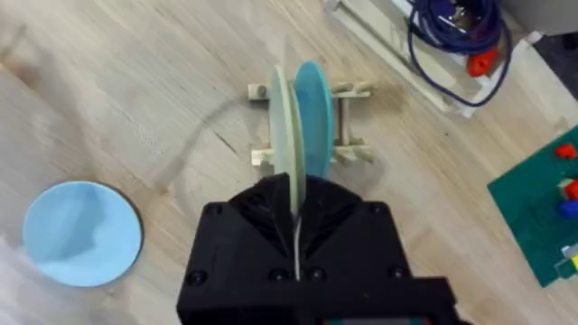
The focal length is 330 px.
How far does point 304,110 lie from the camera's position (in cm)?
28.8

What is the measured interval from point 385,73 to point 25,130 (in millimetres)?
374

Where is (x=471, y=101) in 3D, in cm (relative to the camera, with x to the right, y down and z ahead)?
(18.0, -5.7, 33.3)

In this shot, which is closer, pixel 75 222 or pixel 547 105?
pixel 75 222

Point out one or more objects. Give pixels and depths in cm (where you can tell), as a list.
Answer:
- dish rack (348, 122): 35.8 cm
- racked blue plate (314, 108): 26.7 cm
- pale plate (284, 117)

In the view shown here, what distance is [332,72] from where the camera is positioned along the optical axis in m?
0.353

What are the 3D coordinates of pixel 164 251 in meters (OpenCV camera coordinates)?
(-0.141, 0.103, 0.363)

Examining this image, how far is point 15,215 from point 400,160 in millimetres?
414

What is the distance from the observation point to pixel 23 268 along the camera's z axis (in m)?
0.349

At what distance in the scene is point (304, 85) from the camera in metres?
0.289

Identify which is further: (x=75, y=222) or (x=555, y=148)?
(x=555, y=148)

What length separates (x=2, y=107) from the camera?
1.063 feet

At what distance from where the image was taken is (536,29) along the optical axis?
0.315 meters

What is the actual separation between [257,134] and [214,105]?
0.054 m

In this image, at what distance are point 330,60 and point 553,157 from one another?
0.292 m

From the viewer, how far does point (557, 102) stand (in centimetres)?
38.6

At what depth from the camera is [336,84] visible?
350 millimetres

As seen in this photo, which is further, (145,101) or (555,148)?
(555,148)
